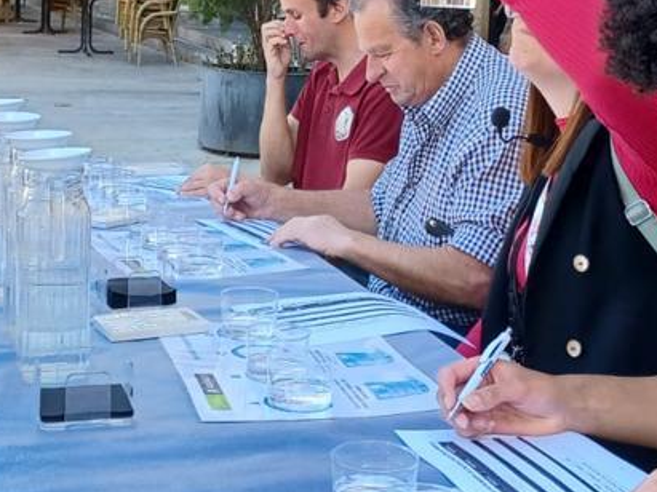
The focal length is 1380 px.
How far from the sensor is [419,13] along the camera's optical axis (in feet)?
10.2

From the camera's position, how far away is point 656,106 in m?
2.07

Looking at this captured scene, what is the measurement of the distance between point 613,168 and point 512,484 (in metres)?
0.71

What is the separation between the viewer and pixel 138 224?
3089mm

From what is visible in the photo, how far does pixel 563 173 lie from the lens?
7.18ft

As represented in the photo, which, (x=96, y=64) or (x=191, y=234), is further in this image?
(x=96, y=64)

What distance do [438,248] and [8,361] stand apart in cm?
112

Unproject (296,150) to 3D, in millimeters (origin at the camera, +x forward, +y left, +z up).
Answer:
(4314, 102, 300)

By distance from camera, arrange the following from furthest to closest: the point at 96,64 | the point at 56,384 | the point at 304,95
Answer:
the point at 96,64 > the point at 304,95 > the point at 56,384

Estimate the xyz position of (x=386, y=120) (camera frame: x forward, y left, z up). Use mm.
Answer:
(3732, -154, 341)

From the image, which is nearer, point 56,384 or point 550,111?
point 56,384

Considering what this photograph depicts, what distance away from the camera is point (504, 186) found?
9.29 feet

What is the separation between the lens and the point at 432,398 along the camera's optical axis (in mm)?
1918

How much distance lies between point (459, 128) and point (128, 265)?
79 centimetres

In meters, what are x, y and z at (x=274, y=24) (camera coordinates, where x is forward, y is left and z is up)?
(4.31, 0.17, 0.70)

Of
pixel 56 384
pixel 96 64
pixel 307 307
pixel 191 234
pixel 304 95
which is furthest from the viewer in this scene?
pixel 96 64

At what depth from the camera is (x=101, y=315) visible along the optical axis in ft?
7.46

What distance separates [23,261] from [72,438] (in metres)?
0.44

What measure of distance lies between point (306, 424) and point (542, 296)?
1.99ft

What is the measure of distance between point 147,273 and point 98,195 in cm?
76

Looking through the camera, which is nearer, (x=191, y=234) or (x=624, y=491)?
(x=624, y=491)

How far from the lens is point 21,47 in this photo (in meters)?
16.3

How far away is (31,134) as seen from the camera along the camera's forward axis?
289 centimetres
